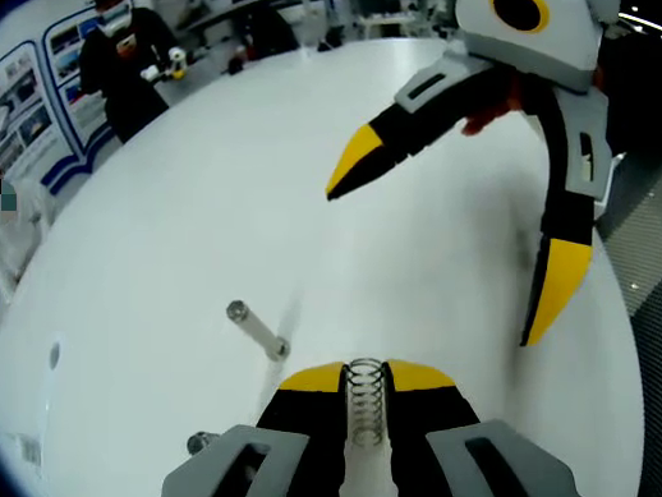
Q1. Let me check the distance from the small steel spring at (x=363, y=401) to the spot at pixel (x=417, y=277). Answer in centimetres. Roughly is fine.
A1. 10 centimetres

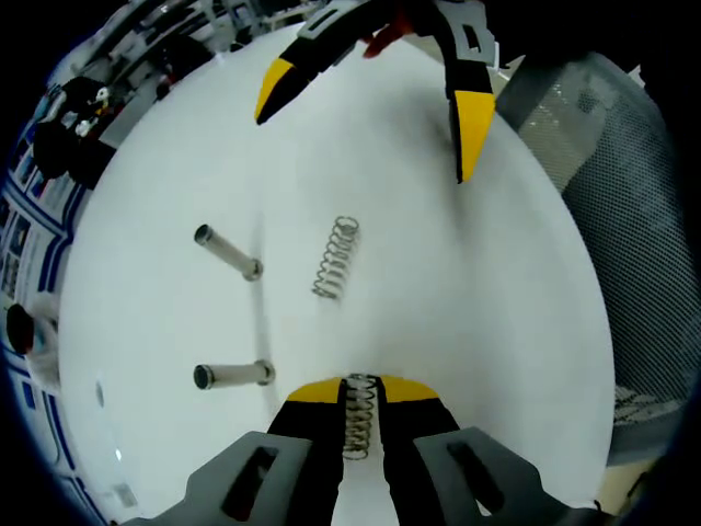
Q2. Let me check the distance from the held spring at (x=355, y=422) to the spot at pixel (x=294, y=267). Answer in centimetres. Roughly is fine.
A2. 10 centimetres

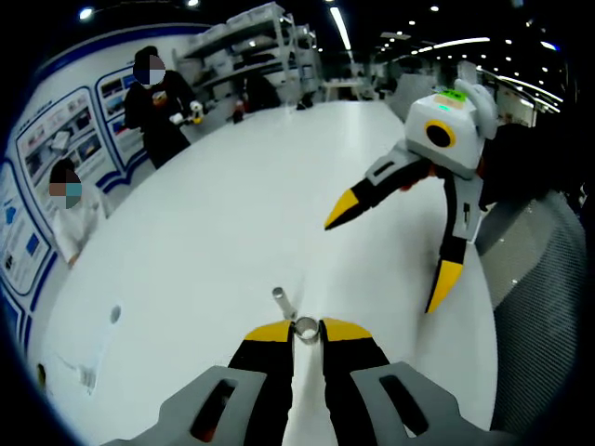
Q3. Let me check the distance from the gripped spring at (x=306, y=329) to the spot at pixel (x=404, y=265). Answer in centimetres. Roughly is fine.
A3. 18 centimetres

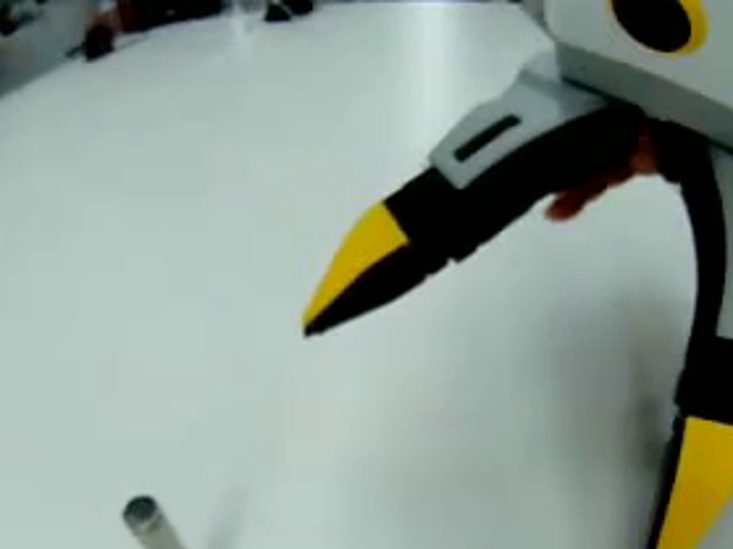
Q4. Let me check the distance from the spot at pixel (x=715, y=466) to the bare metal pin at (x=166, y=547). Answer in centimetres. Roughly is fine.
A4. 16 centimetres

